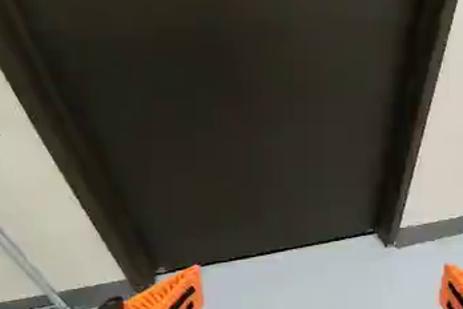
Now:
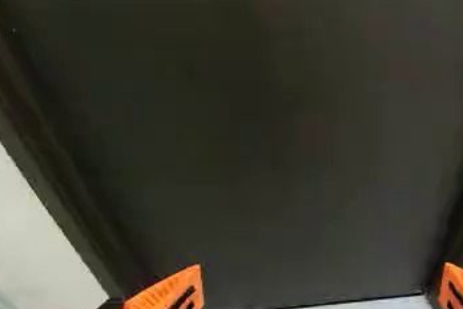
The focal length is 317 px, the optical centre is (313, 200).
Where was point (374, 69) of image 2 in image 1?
[308, 35]
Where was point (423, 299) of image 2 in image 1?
[375, 237]
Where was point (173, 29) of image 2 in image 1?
[149, 8]
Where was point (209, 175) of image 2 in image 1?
[184, 131]
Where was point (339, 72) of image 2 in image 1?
[282, 38]
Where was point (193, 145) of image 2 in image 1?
[169, 105]
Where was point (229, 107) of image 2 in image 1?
[197, 70]
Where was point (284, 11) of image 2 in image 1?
out of view
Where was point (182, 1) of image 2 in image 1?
out of view
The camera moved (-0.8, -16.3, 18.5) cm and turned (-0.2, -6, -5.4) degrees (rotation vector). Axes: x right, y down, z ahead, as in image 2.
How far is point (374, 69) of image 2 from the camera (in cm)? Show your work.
Match in image 1: (308, 35)
Lens distortion: small
With the camera's turn undone = (308, 35) rotated by (0.2, 6, 5.4) degrees = (357, 34)
Disparity in y = 34 - 69 = -35 px
Pixels from centre = 34 - 200 = -166 px
Depth = (focal length * move down - pixels from centre * move ahead) / disparity = (317 * (-16.3) - (-166) * 18.5) / (-35) = (-5167.1 - (-3071)) / (-35) = -2096.1 / (-35) = 59.9 cm
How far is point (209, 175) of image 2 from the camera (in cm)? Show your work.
Match in image 1: (184, 131)
Lens distortion: small
With the camera's turn undone = (184, 131) rotated by (0.2, 6, 5.4) degrees = (228, 122)
Disparity in y = 122 - 175 = -53 px
Pixels from centre = 122 - 200 = -78 px
Depth = (focal length * move down - pixels from centre * move ahead) / disparity = (317 * (-16.3) - (-78) * 18.5) / (-53) = (-5167.1 - (-1443)) / (-53) = -3724.1 / (-53) = 70.3 cm
